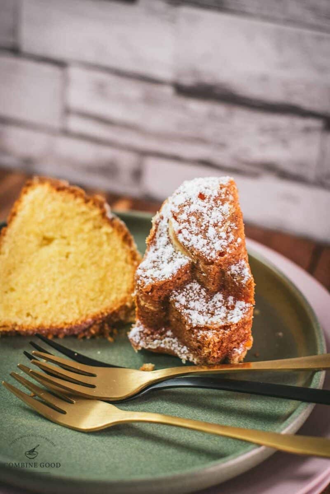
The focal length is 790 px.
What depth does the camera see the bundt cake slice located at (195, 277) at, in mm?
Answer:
Depth: 396mm.
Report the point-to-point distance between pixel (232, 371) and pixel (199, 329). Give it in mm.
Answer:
approx 27mm
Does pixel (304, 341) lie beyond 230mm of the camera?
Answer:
yes
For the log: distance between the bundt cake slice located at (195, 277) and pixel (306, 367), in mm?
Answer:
They're about 69mm apart.
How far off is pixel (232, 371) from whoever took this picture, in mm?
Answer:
I'd estimate 390mm.
